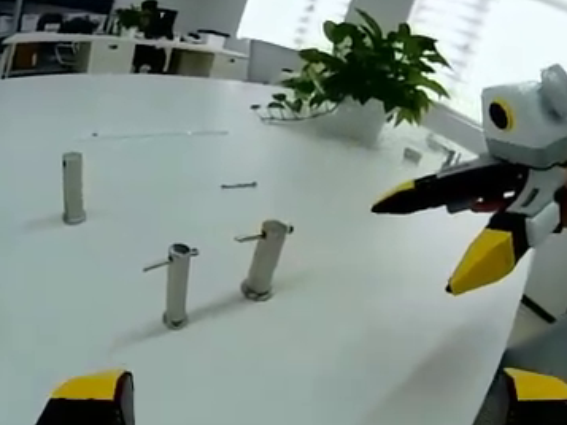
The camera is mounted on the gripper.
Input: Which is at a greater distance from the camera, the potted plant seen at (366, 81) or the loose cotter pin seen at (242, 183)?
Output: The potted plant
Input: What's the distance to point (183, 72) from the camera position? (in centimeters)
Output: 334.6 centimeters
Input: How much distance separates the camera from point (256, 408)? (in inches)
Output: 7.1 inches
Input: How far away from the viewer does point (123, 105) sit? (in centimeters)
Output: 63.4 centimeters
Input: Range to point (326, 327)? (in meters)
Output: 0.260 meters
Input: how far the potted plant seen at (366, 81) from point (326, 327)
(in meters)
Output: 0.710 meters
